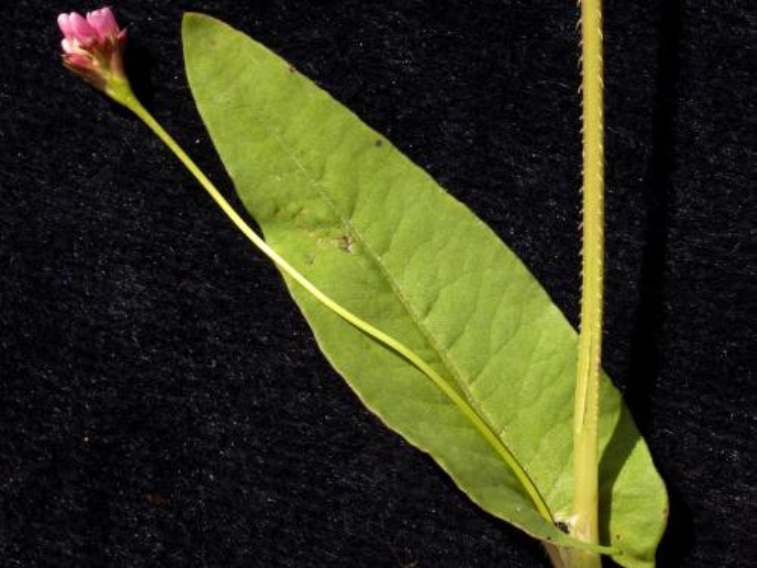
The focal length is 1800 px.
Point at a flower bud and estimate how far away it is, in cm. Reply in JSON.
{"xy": [94, 47], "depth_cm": 19.1}
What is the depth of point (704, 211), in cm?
20.0
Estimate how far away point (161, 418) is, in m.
0.20
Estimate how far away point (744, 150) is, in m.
0.20
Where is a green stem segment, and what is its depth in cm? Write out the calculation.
Position in the image: (342, 312)
Edge pixels: (106, 88), (551, 515)
Apparent size = sqrt((551 - 106)^2 + (515 - 88)^2) = 617 px
Physical size: about 6.4 cm
Depth = focal length * physical size / apparent size = 1800 * 6.4 / 617 = 18.7 cm
